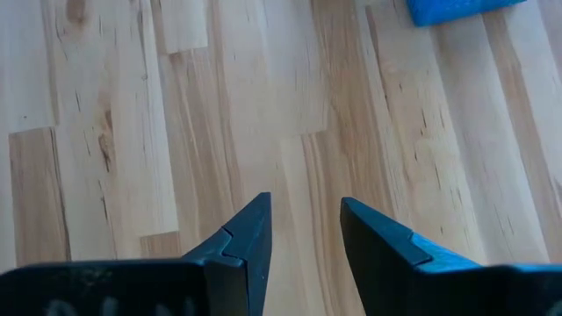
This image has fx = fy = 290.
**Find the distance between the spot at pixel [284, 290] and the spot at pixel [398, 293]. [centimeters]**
16.3 centimeters

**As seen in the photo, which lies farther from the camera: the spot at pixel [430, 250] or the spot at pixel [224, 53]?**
The spot at pixel [224, 53]

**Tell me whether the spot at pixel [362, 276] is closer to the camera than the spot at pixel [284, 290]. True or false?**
True

